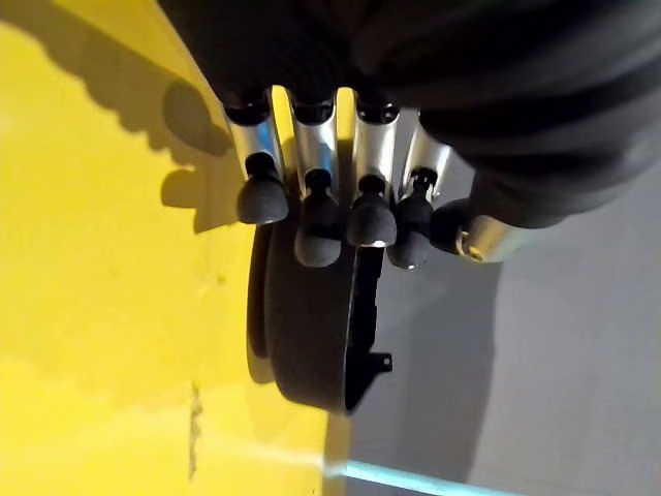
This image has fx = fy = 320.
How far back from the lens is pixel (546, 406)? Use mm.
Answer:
627mm.
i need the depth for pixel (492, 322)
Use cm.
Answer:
66.4cm.
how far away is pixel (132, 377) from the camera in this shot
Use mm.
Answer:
104mm.
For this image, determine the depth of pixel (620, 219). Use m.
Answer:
0.576m.
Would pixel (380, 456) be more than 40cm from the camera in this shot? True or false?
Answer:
True.
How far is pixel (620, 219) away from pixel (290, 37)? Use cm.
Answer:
72.6cm.
